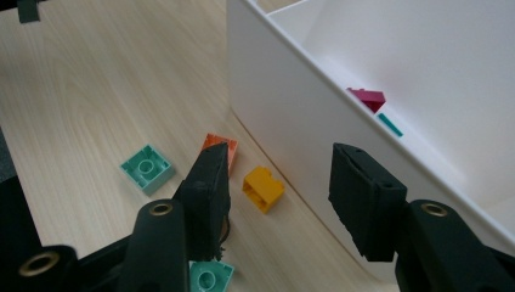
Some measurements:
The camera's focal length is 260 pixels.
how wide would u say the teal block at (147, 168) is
Around 3.4 centimeters
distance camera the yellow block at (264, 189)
Around 22.1 centimeters
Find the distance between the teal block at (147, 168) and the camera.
Around 23.8 centimeters
